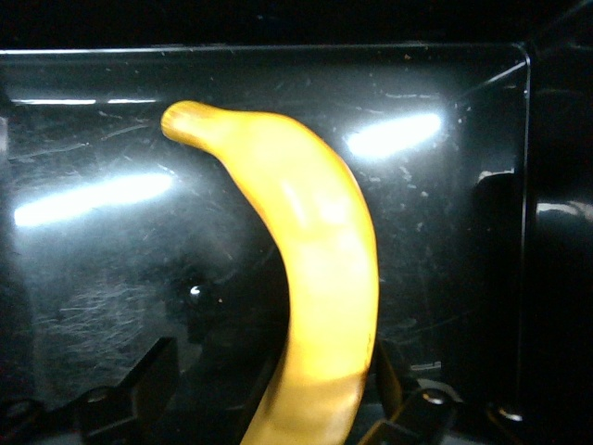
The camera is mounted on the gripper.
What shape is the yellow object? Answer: It is long and curved, with a narrower tip at one end.
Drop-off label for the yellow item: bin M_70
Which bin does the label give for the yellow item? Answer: The label gives bin M_70.
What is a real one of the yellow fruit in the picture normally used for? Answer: Eating
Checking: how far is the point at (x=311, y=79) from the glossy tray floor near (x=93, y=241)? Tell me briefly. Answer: It's about 12.1cm.
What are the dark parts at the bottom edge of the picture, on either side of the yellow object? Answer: They look like the black fingers of a gripper.
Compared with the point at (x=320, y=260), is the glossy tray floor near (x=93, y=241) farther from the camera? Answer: yep
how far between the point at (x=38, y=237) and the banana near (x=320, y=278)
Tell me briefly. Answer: roughly 13.0cm
